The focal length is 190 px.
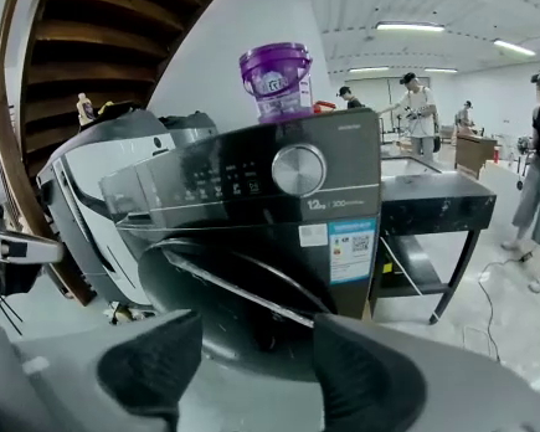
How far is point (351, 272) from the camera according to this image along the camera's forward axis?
10.90 inches

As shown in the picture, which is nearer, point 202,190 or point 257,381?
point 202,190

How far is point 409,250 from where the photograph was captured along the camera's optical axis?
969mm

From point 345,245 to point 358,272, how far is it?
0.195 ft

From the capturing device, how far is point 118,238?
2.024 ft

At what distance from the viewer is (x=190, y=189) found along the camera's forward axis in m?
0.27

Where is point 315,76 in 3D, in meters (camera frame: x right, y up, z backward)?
(0.460, 1.357, -1.583)

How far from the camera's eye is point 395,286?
0.82m

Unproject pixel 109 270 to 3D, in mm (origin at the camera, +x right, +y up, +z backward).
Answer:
(-736, -246, -675)

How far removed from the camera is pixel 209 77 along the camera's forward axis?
1.40m

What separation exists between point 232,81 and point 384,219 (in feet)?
5.20

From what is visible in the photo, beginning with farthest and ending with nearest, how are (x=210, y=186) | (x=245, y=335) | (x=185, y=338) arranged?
(x=245, y=335) > (x=210, y=186) > (x=185, y=338)

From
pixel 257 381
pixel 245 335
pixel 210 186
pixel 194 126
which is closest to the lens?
pixel 210 186

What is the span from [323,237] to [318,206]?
0.05 metres

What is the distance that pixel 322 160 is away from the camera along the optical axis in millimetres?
205

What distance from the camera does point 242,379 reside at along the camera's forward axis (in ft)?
2.10

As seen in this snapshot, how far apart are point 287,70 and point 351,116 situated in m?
0.24

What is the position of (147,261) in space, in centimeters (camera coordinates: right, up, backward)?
(-25.3, -9.3, -33.5)

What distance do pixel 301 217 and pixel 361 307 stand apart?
0.721 feet

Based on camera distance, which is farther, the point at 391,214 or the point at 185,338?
the point at 391,214

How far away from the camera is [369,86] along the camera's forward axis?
175.32 inches

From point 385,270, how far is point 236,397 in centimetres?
93.1
